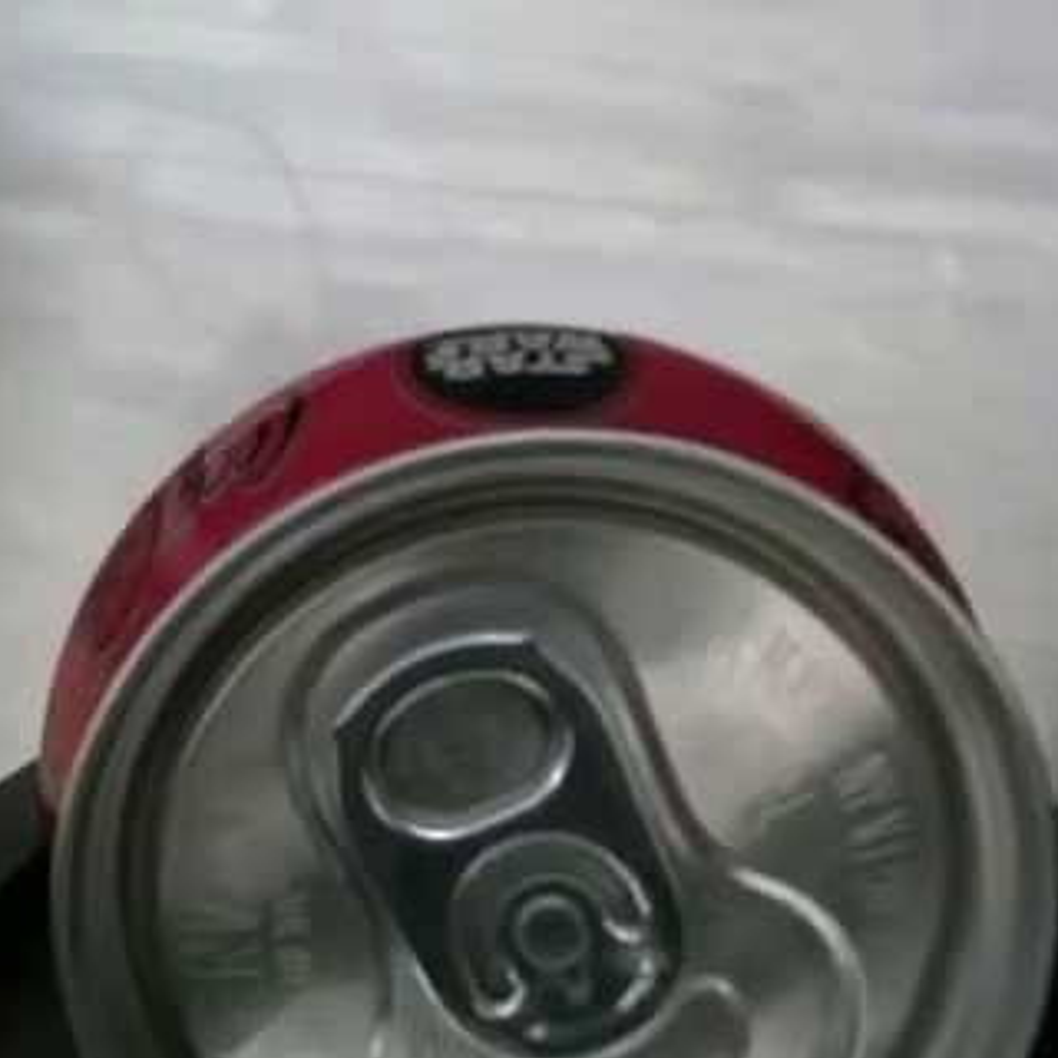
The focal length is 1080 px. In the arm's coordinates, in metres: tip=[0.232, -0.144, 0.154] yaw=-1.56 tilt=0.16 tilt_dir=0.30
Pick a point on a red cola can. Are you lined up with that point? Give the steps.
Red cola can: pixel (557, 795)
Where the gripper would land: (493, 778)
Gap right in the picture ~ 0.001 m
Gap up in the picture ~ 0.016 m
Picture right, in the arm's axes = (cos(yaw), sin(yaw)) = (cos(-1.56), sin(-1.56)) = (0.011, -1.000)
Picture up, in the arm's axes = (-sin(yaw), cos(yaw)) = (1.000, 0.011)
Move = gap right * picture right + gap up * picture up = 0.001 * (0.011, -1.000) + 0.016 * (1.000, 0.011) = (0.016, -0.001) m
Target = tip + move = (0.232, -0.144) + (0.016, -0.001) = (0.248, -0.145) m
Distance to move = sqrt(0.016**2 + (-0.001)**2) = 0.016 m
Lined up (within 0.02 m)? 0.016 < 0.02, so yes
